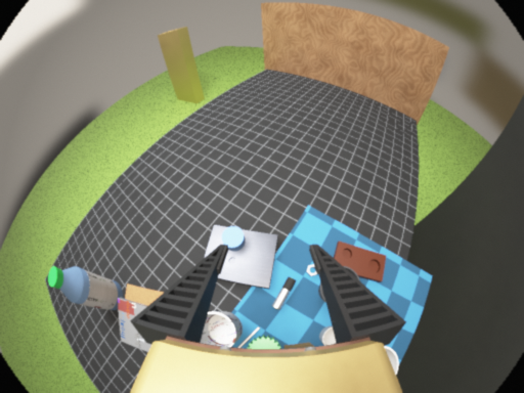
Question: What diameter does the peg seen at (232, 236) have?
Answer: 33 mm

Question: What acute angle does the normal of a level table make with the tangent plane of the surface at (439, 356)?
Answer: 0°

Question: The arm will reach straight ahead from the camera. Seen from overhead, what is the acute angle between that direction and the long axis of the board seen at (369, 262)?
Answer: 63°

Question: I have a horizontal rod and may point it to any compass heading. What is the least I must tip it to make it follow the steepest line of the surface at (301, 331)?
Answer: 0°

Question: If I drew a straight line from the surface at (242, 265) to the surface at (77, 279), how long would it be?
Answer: 260 mm

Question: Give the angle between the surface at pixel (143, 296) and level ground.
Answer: 0°

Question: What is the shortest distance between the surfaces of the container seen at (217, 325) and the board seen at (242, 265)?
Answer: 47 mm

